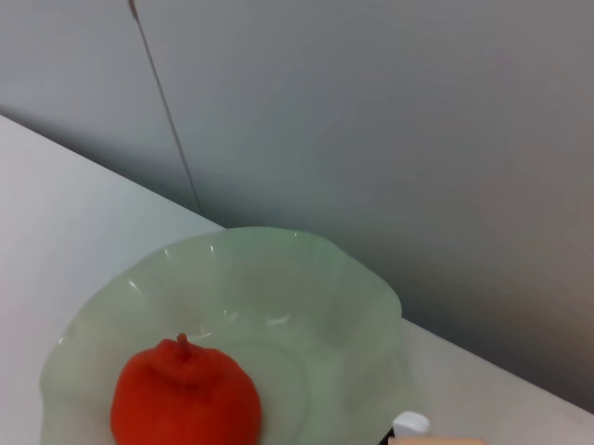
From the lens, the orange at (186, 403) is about 30.6 centimeters away.
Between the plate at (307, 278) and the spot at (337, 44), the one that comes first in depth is the spot at (337, 44).
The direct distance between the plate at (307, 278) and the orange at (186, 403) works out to 12.2 centimeters.
